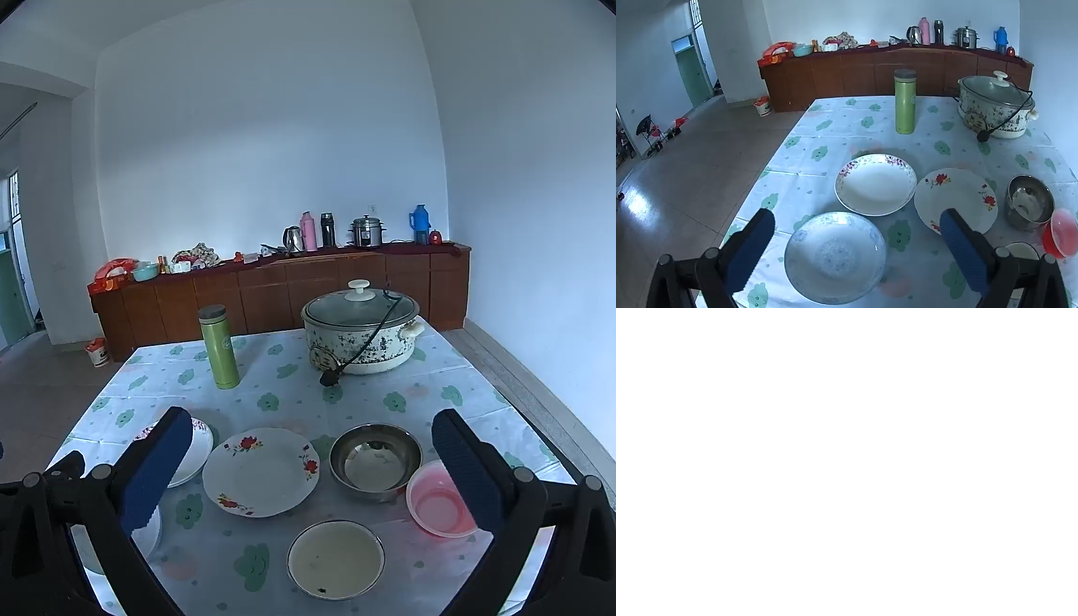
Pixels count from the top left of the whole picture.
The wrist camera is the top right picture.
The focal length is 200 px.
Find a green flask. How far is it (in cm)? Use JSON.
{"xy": [905, 101], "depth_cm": 52.1}
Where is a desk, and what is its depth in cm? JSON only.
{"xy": [830, 133], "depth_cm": 63.4}
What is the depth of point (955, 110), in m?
0.665
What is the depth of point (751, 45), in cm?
258.2
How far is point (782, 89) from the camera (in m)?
2.563
